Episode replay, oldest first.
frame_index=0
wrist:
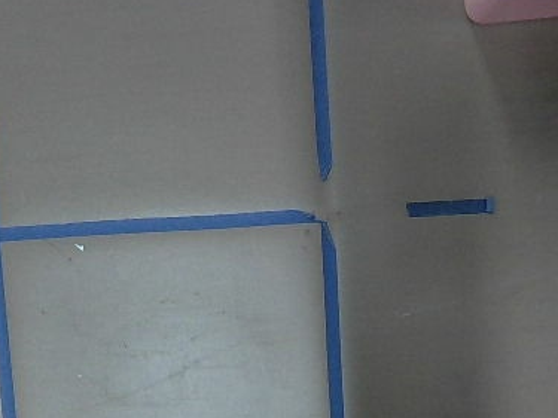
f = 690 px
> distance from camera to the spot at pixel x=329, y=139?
Approx. 0.49m.
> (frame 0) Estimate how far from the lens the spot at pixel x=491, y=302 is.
Approx. 0.48m.
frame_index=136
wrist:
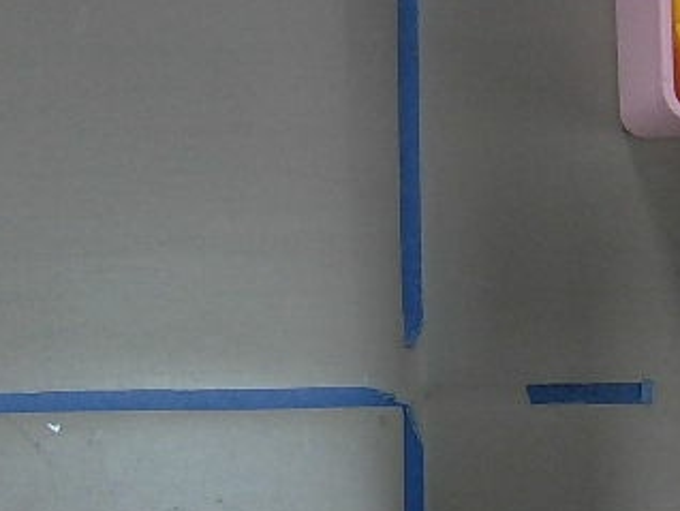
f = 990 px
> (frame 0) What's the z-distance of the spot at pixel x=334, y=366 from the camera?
Approx. 0.49m.
